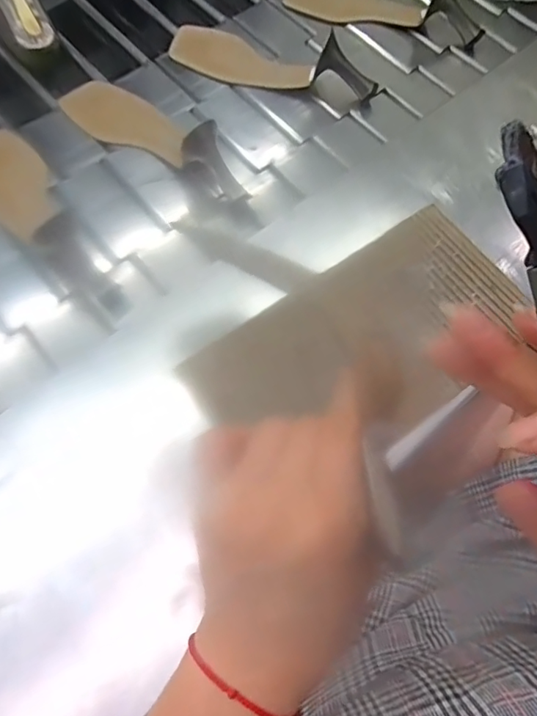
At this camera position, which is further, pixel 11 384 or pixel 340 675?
pixel 11 384

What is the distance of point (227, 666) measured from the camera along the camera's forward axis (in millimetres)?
210

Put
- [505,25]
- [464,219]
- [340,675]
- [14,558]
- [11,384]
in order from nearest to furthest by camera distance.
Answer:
1. [340,675]
2. [14,558]
3. [11,384]
4. [464,219]
5. [505,25]

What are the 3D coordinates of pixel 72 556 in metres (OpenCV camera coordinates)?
(-0.144, 0.146, 0.370)

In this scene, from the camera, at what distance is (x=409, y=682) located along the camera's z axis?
0.23 metres

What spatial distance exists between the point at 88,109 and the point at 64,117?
30mm

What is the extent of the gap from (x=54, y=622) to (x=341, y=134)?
57.5 cm

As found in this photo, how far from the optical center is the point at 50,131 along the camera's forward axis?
57.5 cm

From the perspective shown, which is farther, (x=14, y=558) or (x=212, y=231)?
(x=212, y=231)

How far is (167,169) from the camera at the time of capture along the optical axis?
22.35 inches

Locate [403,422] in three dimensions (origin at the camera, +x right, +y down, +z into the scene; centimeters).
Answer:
(5.3, 2.5, 19.7)

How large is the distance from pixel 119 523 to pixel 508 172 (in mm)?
350

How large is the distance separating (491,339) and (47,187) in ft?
1.69

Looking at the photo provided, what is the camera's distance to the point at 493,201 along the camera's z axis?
1.722 feet

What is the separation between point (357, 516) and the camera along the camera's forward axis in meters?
0.19

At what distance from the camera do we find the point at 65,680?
0.34m

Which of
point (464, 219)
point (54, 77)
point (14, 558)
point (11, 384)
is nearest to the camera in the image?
point (14, 558)

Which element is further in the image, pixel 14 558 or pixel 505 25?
pixel 505 25

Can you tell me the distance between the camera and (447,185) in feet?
1.70

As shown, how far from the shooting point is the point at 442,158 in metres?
0.54

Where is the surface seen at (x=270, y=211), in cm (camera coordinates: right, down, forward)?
(0.2, -16.1, 55.3)

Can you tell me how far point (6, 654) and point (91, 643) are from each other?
5.6cm

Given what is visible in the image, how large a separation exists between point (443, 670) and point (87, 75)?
2.344 feet
